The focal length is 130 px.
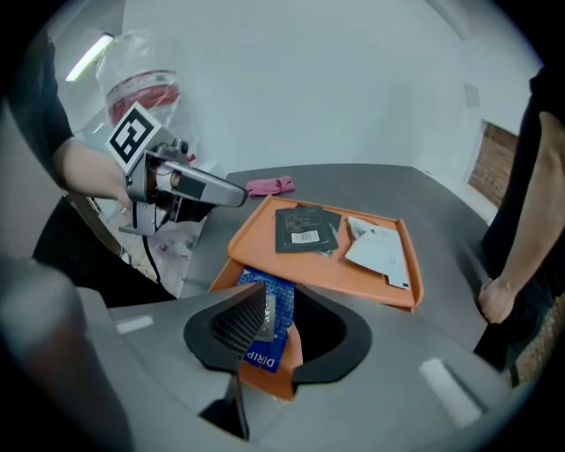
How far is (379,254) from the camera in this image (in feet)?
0.420

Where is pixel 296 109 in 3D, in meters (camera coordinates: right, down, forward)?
(0.056, -0.458, 0.445)

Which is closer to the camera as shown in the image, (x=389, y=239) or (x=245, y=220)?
(x=389, y=239)

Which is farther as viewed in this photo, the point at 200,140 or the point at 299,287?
the point at 200,140

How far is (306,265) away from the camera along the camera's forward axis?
0.148m

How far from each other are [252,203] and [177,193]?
0.257 metres

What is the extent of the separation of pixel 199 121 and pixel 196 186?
53.4 cm

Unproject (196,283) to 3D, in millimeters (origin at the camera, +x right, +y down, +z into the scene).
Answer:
(-153, 111, 201)

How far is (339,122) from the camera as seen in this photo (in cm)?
49.1

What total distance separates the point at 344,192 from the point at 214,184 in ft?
1.268

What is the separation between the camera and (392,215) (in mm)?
305

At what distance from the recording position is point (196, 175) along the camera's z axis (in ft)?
0.407

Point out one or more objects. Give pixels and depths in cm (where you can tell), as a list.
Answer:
- orange box [265,378]
- blue packet [272,329]: 13.3 cm

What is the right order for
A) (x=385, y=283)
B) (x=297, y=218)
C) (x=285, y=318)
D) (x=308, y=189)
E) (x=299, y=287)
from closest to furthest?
1. (x=299, y=287)
2. (x=385, y=283)
3. (x=285, y=318)
4. (x=297, y=218)
5. (x=308, y=189)

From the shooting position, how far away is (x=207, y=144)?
48.7 centimetres

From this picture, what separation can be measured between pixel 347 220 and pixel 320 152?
1.664 feet

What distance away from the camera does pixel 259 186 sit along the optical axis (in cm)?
40.6

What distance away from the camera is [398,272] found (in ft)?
0.398
